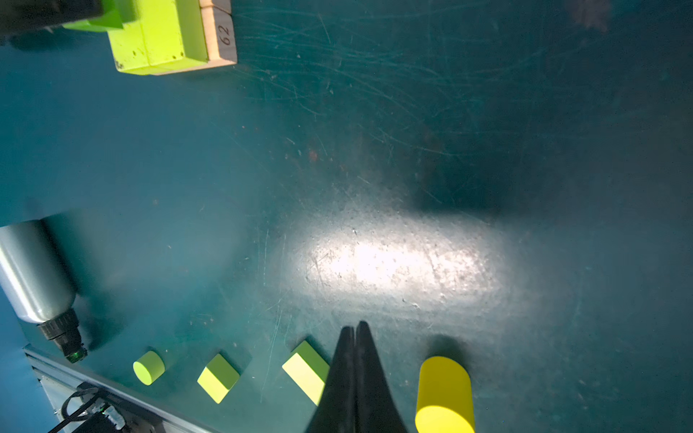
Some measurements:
1. Camera distance of point <235, 133>?
About 0.166 m from the camera.
2. Which is the more faraway one, point <456, 262> or point <178, 85>?
That would be point <178, 85>.
3. In this picture, how far from the camera is point <156, 118>?
The camera is 0.190 m from point <156, 118>.
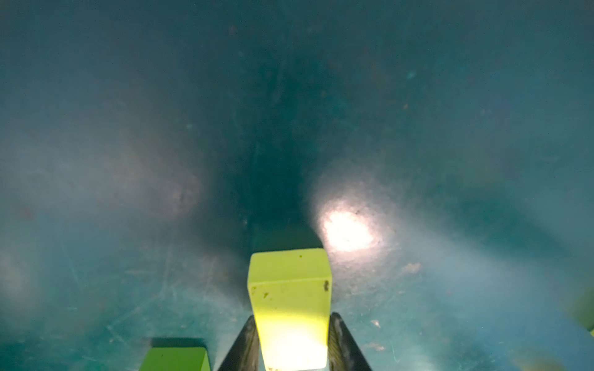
4. Camera distance of point <76, 328>?
About 0.100 m from the camera.
5. Which is the more faraway one, point <53, 196> or point <535, 259>?
That would be point <535, 259>.
6. In this picture, how far from the camera is point <261, 317>?
The camera is 0.079 m from point <261, 317>.
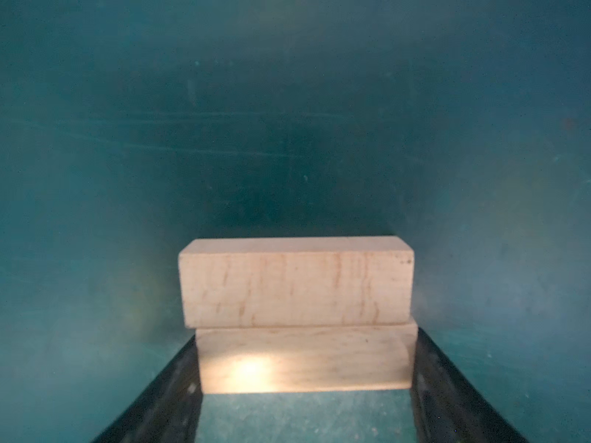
7. Camera distance of point <194, 415>?
About 0.092 m from the camera.
8. Which is the more faraway one, point <224, 273> or point <528, 344>?
That would be point <528, 344>.
9. In this picture, how far from the camera is point <433, 306>?
The camera is 0.101 m from point <433, 306>.
